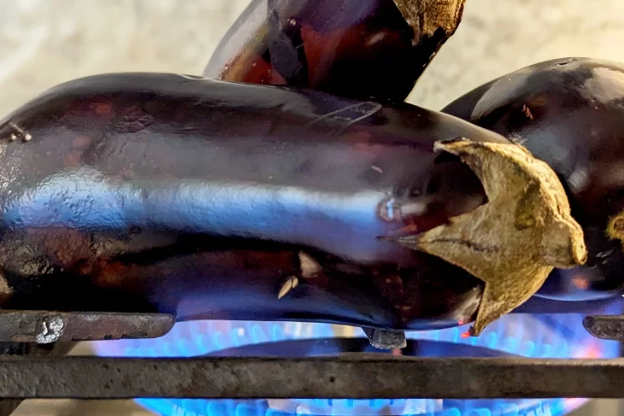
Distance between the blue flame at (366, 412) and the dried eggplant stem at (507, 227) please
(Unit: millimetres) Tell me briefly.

About 92 millimetres, straight-line.

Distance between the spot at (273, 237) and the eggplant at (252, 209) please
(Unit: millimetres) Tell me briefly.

About 11 millimetres, straight-line.

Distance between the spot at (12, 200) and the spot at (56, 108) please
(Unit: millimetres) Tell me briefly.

About 35 millimetres, straight-line.

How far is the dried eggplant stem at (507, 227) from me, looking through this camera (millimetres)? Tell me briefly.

352 millimetres or so.

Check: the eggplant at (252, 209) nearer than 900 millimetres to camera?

Yes.

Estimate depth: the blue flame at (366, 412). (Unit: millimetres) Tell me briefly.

It's 398 millimetres away.

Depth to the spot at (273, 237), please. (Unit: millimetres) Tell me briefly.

About 370 millimetres.

